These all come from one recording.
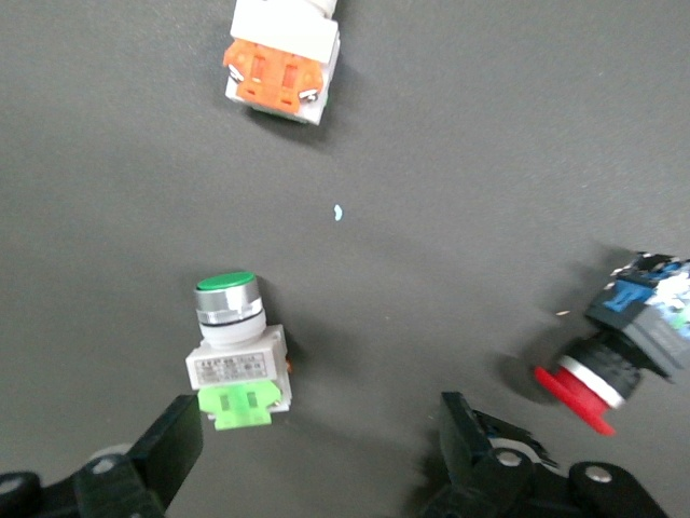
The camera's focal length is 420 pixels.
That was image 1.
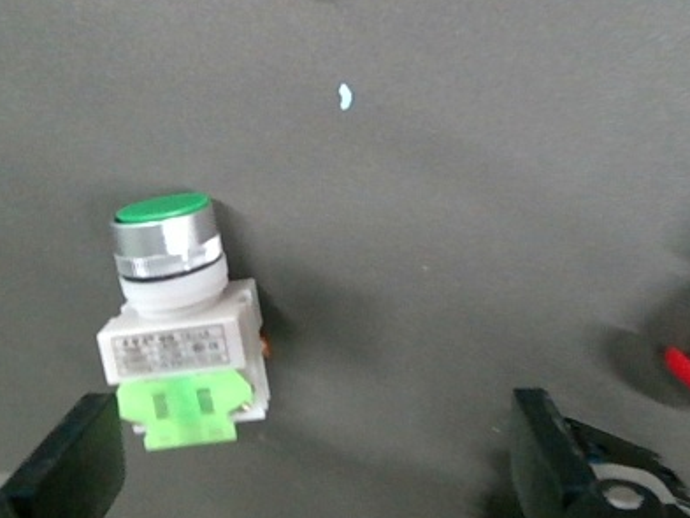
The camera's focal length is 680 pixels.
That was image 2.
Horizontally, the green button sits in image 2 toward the left.
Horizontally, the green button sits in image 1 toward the left.
